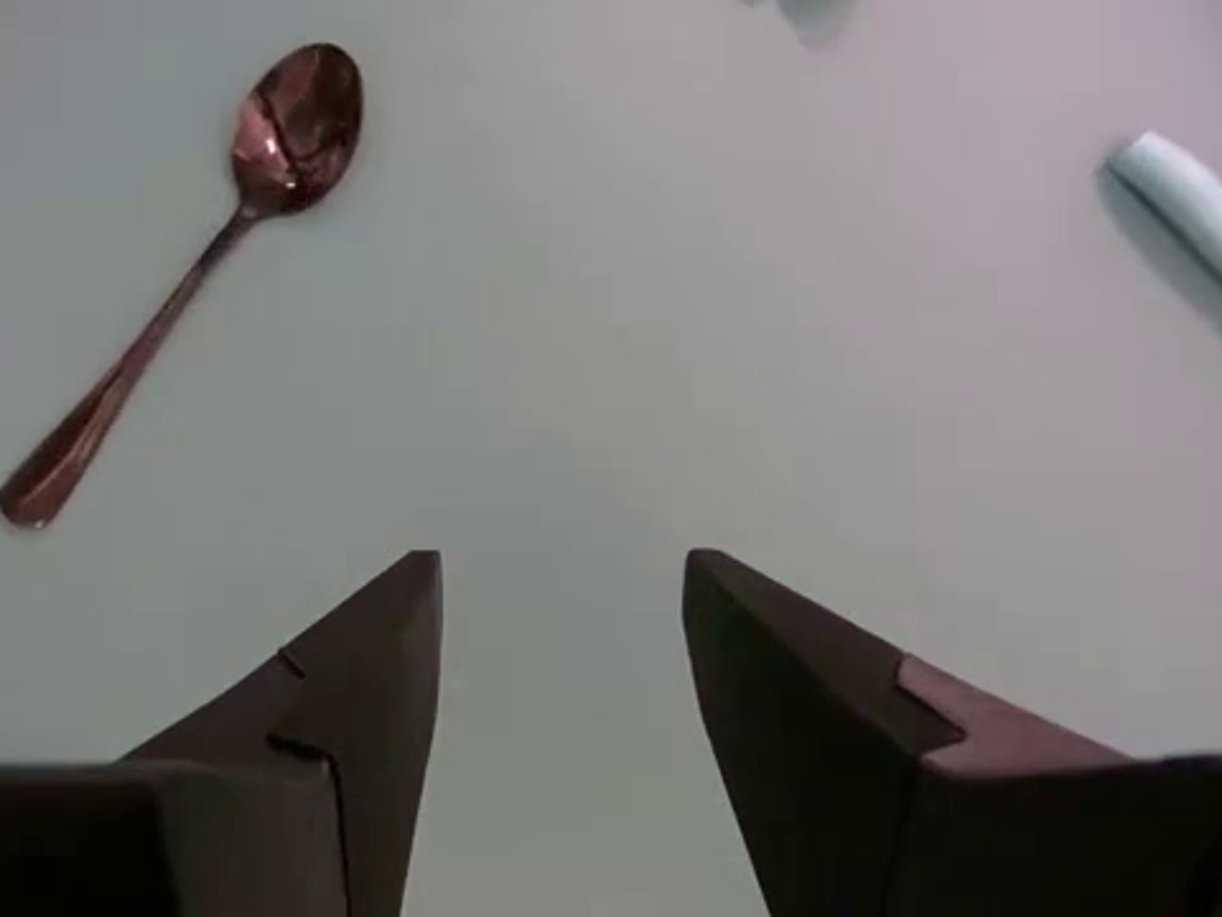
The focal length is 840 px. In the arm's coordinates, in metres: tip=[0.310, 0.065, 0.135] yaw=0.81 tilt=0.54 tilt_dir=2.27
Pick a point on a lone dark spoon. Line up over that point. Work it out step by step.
Lone dark spoon: pixel (299, 133)
Spot straight below the gripper: (509, 601)
Offset right in the image: about -0.068 m
Offset up in the image: about 0.147 m
Image right, in the arm's axes = (cos(yaw), sin(yaw)) = (cos(0.81), sin(0.81)) = (0.689, 0.724)
Image up, in the arm's axes = (-sin(yaw), cos(yaw)) = (-0.724, 0.689)
Move = offset right * image right + offset up * image up = -0.068 * (0.689, 0.724) + 0.147 * (-0.724, 0.689) = (-0.153, 0.052) m
New position = tip + move = (0.310, 0.065) + (-0.153, 0.052) = (0.157, 0.117) m
Distance to move = sqrt((-0.153)^2 + 0.052^2) = 0.162 m
Already lined up (within 0.02 m)? 0.162 >= 0.02, so no
